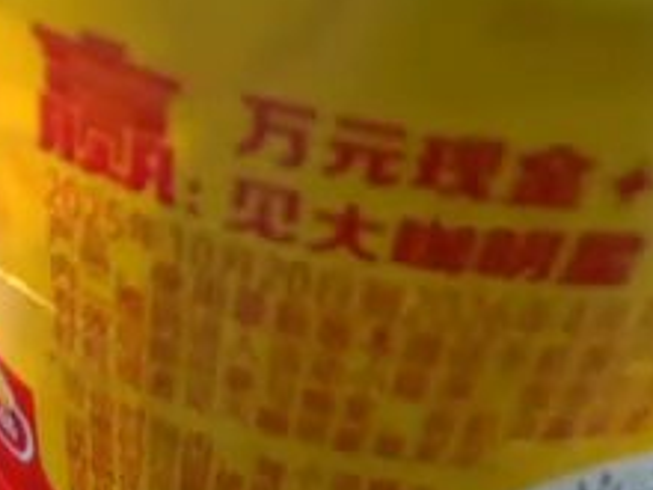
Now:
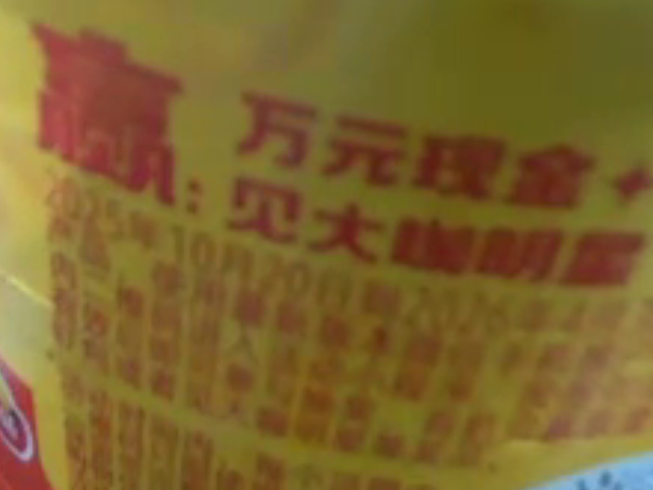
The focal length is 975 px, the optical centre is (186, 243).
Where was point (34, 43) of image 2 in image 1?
on the gripper
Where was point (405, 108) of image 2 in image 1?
on the gripper
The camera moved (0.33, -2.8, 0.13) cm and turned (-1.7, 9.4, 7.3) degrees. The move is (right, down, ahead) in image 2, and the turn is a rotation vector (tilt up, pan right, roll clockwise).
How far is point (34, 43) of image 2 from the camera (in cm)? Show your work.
Same point in image 1: it moves with the camera, so can't triangulate
Estimated depth: about 4.4 cm
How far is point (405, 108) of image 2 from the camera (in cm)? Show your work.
Same point in image 1: it moves with the camera, so can't triangulate
Estimated depth: about 4.0 cm
